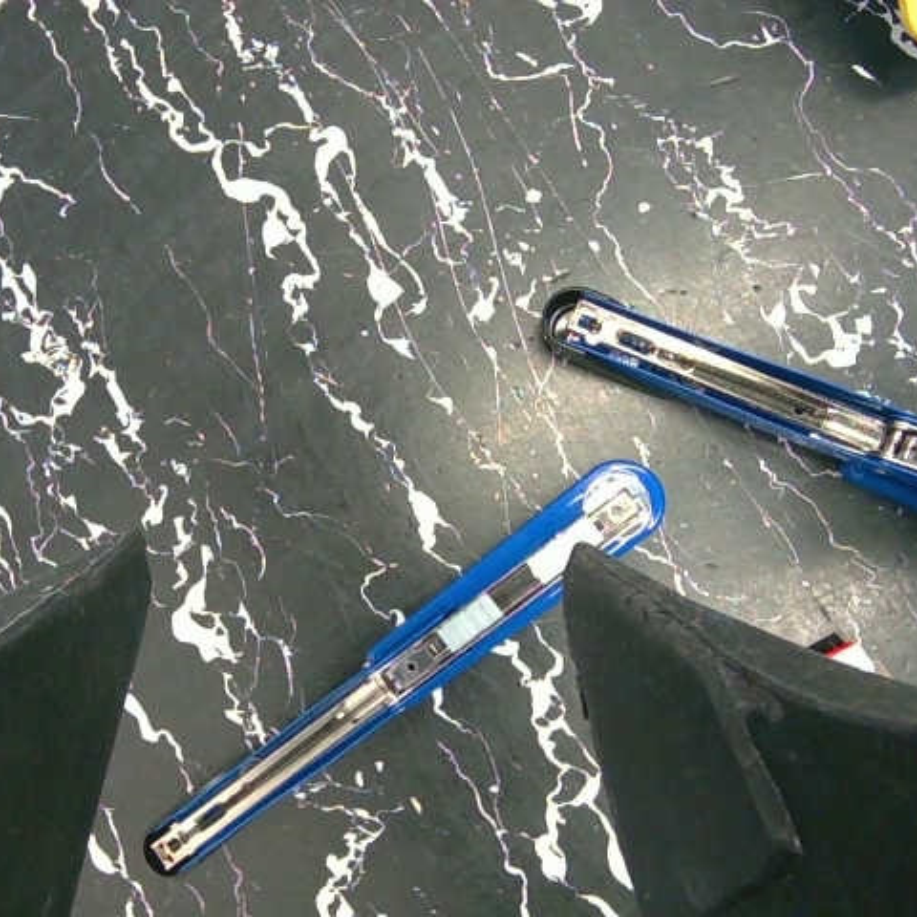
**Question:** The distance from the gripper fingertips to the metal mechanism at (415,660) is what? Reply in plain English.
**Answer:** 0.186 meters away.

